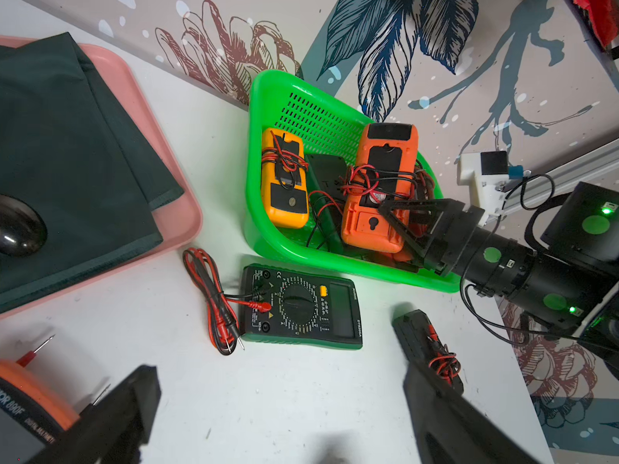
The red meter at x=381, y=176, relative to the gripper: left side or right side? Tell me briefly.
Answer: It's right for the red meter at x=381, y=176.
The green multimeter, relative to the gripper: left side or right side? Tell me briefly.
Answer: It's right for the green multimeter.
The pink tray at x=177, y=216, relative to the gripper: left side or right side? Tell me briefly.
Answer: It's left for the pink tray.
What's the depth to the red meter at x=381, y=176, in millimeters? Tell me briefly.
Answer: 335mm.
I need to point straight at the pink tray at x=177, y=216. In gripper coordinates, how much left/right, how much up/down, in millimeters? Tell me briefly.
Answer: You'd move 121mm to the left and 39mm down.
